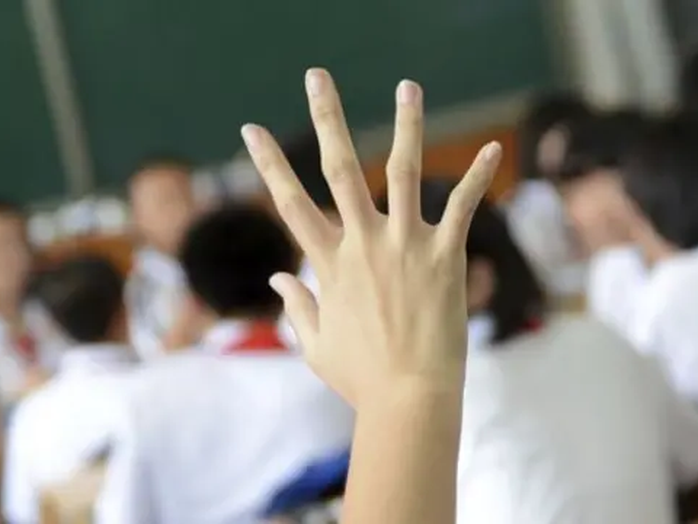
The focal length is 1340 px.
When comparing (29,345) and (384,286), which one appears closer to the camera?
(384,286)

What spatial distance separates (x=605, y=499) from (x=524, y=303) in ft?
1.15

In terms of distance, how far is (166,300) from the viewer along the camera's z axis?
11.0ft

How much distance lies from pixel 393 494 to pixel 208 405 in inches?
44.6

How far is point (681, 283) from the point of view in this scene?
1.98 m

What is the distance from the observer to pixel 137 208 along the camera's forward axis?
3.54 m

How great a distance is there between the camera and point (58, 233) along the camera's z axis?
388cm

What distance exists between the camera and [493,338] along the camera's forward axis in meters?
1.71

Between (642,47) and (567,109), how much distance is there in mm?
1340

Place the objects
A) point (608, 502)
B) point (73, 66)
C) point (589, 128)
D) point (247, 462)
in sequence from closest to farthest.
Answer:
point (608, 502)
point (247, 462)
point (589, 128)
point (73, 66)

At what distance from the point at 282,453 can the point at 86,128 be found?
2.22 m

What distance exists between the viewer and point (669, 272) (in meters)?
2.01

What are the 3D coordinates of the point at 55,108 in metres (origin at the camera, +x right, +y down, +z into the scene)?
(-0.85, -0.44, 3.88)

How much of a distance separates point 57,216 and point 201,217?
1.60 m

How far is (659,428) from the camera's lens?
166 cm

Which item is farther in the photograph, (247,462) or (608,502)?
(247,462)

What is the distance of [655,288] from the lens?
2.04 metres

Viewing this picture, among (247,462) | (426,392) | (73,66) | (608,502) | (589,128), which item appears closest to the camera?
(426,392)

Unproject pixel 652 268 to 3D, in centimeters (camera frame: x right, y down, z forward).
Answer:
(54, 1, 236)

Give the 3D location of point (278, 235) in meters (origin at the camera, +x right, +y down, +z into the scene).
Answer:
(-0.12, -0.05, 2.26)

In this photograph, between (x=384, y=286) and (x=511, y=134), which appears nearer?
(x=384, y=286)

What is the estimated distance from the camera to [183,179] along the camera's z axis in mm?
3451

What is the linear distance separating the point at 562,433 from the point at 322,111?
78 centimetres
